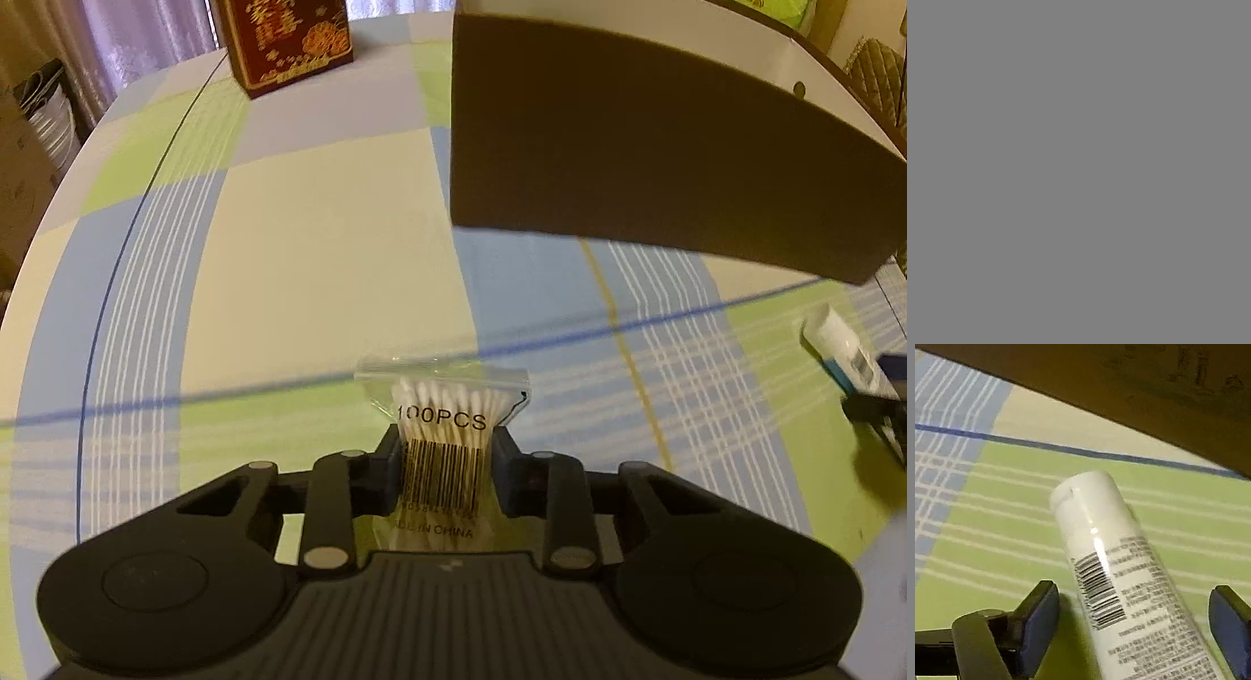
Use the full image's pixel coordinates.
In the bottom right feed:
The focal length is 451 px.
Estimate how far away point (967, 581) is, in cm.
16.5
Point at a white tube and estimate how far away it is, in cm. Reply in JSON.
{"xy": [1128, 588], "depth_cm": 14.2}
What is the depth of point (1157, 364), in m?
0.165
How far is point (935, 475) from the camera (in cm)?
19.4
